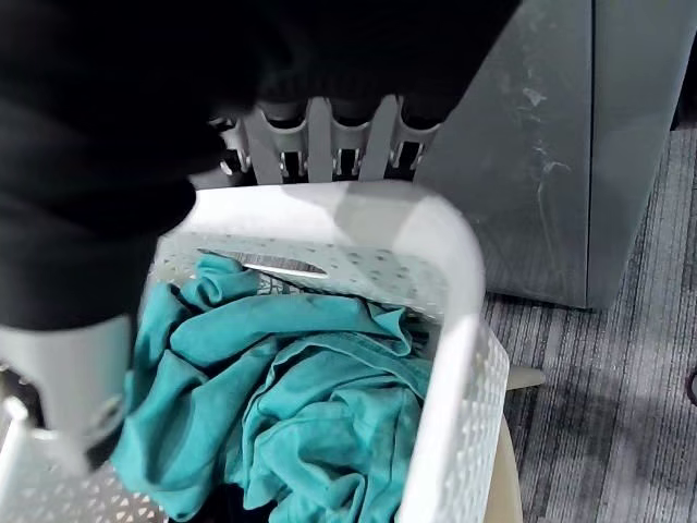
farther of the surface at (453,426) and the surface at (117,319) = The surface at (453,426)
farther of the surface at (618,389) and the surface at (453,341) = The surface at (618,389)
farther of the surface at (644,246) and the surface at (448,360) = The surface at (644,246)
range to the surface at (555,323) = 55 centimeters
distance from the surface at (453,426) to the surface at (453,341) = 2 centimeters
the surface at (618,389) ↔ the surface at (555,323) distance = 12 centimeters
